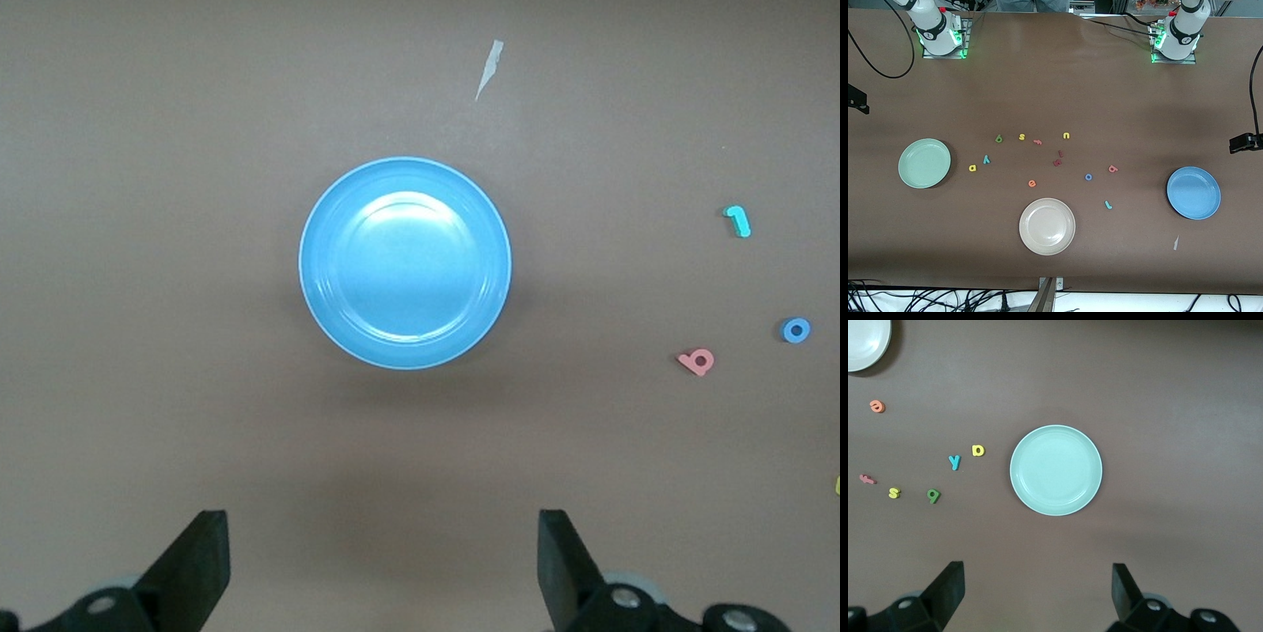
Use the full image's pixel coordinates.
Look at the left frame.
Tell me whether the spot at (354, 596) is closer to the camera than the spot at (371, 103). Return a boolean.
False
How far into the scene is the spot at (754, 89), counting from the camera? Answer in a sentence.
I'd say 476 millimetres.
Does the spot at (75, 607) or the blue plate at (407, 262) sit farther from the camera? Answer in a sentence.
The blue plate at (407, 262) is further.
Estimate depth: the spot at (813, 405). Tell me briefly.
Close to 531 millimetres.
